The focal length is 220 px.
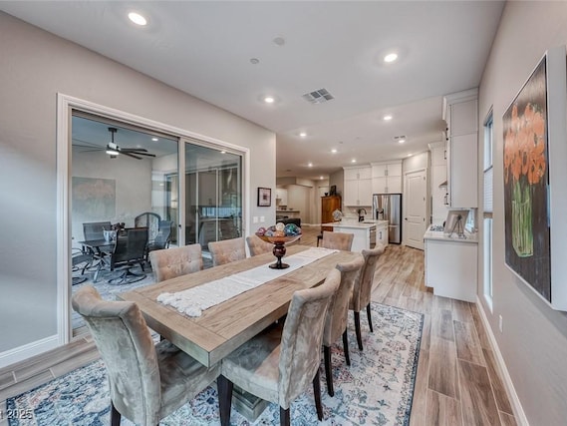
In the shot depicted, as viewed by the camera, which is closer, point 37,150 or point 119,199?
point 37,150

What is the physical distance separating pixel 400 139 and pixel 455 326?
4131 millimetres

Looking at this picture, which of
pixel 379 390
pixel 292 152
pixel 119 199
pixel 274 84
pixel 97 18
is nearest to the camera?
pixel 379 390

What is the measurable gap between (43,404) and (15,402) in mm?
206

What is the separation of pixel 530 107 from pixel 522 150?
0.72 feet

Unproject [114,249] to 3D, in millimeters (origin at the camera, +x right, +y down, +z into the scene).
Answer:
(-2517, 551, 3510)

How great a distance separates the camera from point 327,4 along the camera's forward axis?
5.65 ft

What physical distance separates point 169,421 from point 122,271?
3680 millimetres

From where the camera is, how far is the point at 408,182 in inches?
270

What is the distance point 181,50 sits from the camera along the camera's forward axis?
235 cm

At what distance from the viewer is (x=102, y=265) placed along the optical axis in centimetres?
422

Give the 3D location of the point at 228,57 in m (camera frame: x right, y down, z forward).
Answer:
(-0.57, -1.65, 2.42)

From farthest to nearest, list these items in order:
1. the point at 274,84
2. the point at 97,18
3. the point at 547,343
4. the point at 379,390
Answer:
the point at 274,84 > the point at 97,18 > the point at 379,390 > the point at 547,343

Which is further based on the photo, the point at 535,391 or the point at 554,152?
the point at 535,391

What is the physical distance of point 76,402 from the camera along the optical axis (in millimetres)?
1576

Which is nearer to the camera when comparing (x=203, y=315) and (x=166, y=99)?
(x=203, y=315)

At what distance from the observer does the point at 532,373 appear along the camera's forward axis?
112 cm

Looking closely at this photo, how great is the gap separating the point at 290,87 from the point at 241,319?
9.42 feet

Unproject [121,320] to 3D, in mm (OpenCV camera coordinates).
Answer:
(-645, 430, 937)

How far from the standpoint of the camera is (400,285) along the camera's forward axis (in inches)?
142

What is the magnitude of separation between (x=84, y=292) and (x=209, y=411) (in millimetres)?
1086

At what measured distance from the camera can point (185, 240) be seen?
3.39 m

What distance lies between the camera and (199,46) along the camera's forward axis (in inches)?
89.5
